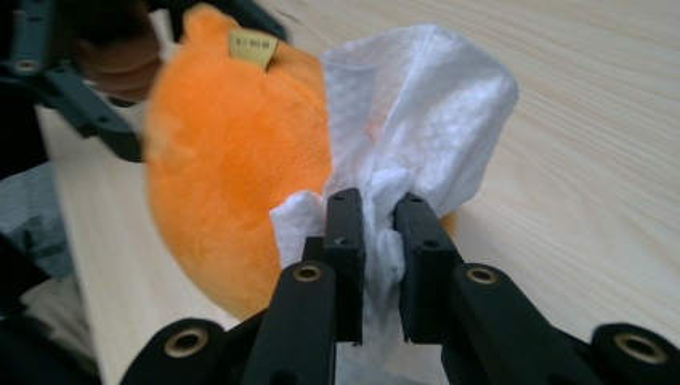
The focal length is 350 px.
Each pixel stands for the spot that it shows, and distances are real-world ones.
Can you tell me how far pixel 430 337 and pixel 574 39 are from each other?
0.29 m

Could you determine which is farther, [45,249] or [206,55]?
[45,249]

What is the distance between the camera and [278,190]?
0.12 meters

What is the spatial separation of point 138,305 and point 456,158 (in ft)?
0.64

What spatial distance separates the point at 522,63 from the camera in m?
0.26

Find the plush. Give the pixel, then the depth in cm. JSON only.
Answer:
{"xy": [233, 161], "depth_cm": 12.7}

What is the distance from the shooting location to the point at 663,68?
22.9 cm

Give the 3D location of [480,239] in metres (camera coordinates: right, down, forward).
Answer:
(0.074, 0.025, 0.184)

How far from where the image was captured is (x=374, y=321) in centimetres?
8.7

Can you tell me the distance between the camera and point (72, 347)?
0.932ft

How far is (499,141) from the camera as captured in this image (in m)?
0.22

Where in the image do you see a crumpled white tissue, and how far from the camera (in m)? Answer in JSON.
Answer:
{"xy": [425, 105], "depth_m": 0.097}

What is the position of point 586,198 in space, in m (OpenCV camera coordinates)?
(0.133, 0.003, 0.187)

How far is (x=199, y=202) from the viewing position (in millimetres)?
132

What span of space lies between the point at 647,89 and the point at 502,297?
24.9 centimetres

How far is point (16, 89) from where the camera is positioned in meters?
0.13

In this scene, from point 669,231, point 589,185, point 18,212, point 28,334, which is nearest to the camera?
point 669,231

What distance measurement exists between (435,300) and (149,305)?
18.5cm

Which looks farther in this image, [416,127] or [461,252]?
[461,252]
